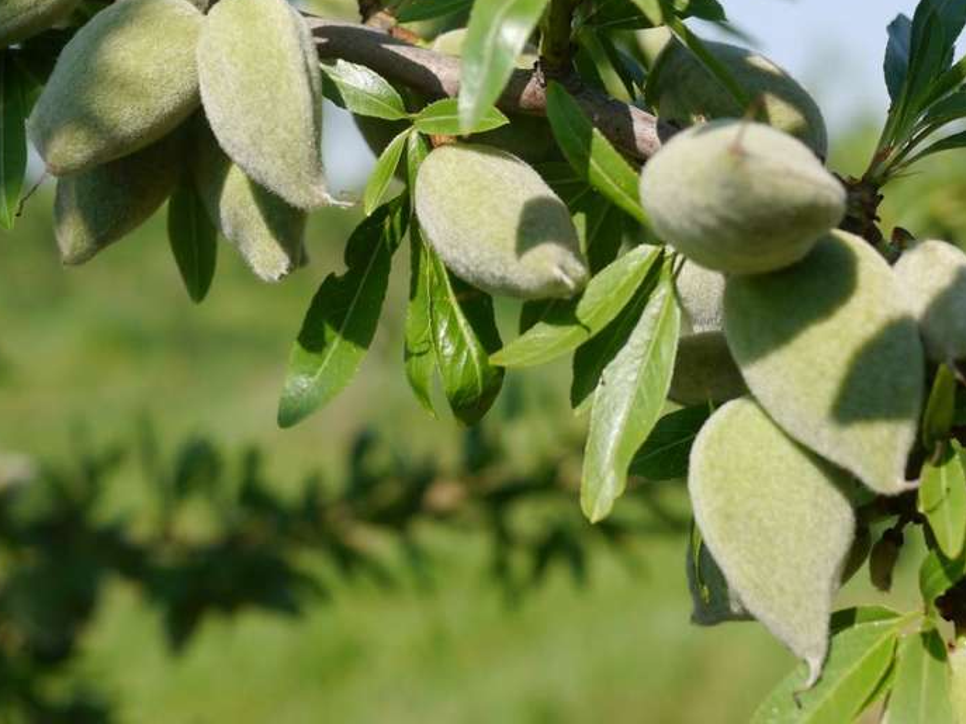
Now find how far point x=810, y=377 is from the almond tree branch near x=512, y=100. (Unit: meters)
They're about 0.071 meters apart.
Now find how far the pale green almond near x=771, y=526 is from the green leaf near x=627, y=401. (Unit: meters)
They're about 0.030 meters apart.
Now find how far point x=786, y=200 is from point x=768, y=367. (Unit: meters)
They're about 0.027 meters apart.
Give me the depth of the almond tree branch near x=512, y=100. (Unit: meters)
Estimated at 0.326 meters.
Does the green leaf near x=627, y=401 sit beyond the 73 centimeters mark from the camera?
No.
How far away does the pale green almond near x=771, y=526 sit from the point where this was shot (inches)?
It's 11.2 inches away.
